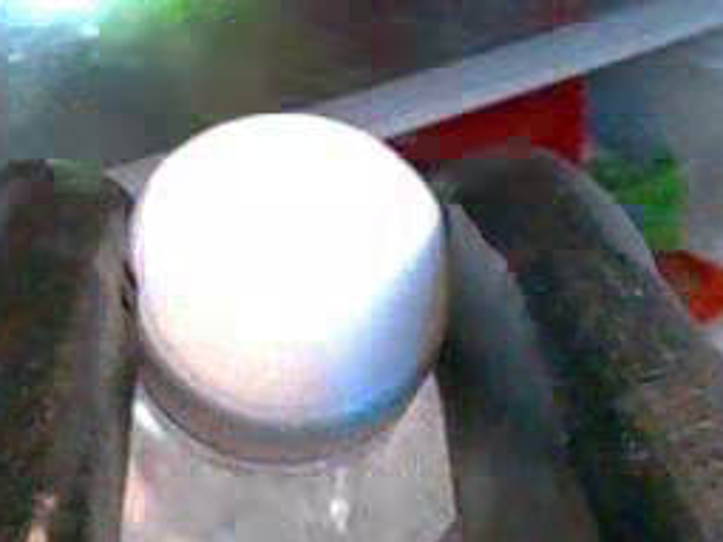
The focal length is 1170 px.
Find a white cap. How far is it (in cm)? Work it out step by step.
Pixel: (287, 236)
Endpoints: (287, 117), (287, 458)
Apparent size = 458 − 117 = 341 px
Real size ≈ 2.7 cm
Distance from the camera = focal length × real size ÷ apparent size = 1170 × 2.7 ÷ 341 = 9.3 cm
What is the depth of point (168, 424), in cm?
9.8
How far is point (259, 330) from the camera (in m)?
0.087
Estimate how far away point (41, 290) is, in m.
0.077
